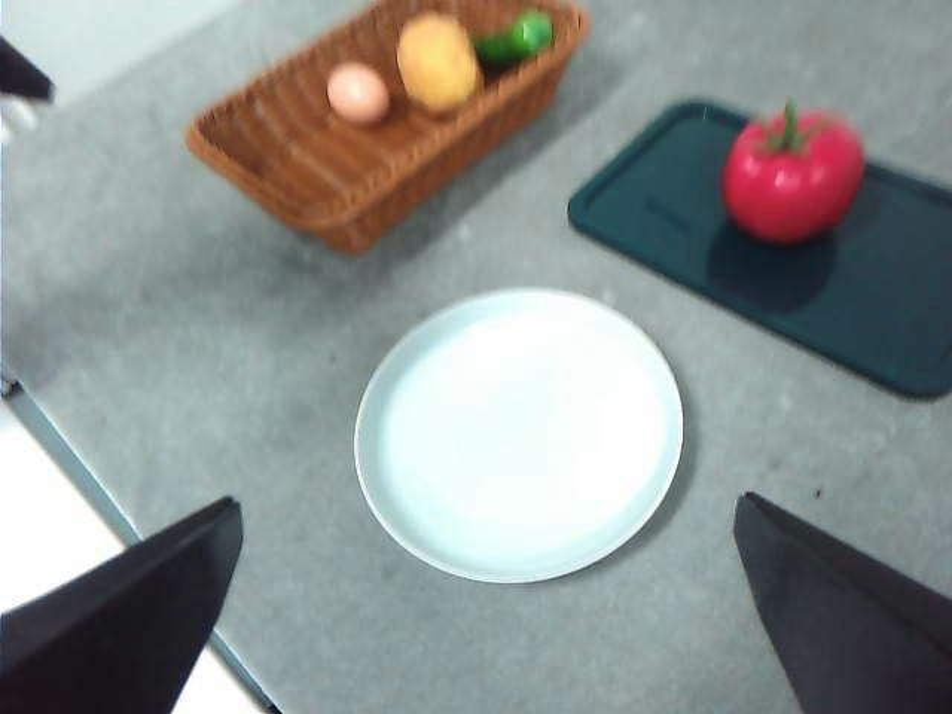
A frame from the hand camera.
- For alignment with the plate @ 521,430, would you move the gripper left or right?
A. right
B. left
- A
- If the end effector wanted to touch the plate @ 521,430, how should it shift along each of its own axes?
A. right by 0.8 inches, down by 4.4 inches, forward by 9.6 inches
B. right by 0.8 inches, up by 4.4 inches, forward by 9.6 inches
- A
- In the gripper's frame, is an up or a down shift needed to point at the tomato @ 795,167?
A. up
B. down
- A
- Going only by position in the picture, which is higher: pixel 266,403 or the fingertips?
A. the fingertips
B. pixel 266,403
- B
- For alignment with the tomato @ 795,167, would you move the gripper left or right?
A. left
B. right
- B
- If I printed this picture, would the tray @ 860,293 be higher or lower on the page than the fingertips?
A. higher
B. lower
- A
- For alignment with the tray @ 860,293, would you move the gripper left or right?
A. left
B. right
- B
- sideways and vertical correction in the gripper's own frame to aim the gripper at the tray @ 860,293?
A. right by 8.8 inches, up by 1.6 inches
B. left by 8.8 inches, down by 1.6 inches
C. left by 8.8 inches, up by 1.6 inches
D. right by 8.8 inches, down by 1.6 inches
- D
